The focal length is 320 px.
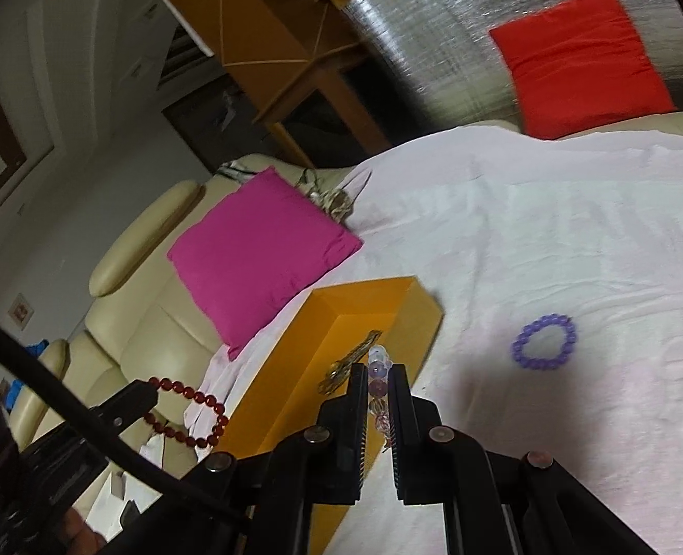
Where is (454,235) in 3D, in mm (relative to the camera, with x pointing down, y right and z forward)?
(-66, 172, 465)

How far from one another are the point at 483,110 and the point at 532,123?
33.4 centimetres

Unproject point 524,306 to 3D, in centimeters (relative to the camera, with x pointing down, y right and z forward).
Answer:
(2.8, 17.6, 27.2)

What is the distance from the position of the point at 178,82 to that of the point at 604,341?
5.410 m

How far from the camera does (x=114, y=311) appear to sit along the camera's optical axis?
2.655 feet

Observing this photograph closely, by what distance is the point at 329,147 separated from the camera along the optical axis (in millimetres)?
1124

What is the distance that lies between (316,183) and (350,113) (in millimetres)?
266

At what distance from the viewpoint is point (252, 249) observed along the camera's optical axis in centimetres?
70.6

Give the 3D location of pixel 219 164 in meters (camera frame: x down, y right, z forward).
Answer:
(-1.684, -1.842, 4.312)

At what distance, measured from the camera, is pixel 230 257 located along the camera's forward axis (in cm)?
71.0

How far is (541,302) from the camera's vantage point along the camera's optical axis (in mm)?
260

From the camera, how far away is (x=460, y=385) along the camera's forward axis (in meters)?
0.264

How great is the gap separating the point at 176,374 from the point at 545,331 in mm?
802

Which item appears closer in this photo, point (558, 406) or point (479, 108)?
point (558, 406)

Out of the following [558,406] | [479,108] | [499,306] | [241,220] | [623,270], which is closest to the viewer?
[558,406]

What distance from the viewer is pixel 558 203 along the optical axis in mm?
344

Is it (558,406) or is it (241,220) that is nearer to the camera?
(558,406)

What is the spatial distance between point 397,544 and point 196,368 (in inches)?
26.76

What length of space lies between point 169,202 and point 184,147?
389.3cm

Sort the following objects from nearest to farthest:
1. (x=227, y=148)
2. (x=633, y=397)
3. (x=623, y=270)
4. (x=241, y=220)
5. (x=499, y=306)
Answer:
(x=633, y=397)
(x=623, y=270)
(x=499, y=306)
(x=241, y=220)
(x=227, y=148)

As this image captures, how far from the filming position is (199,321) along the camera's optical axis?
761 mm

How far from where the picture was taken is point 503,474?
0.063 m

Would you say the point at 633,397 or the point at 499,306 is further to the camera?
the point at 499,306
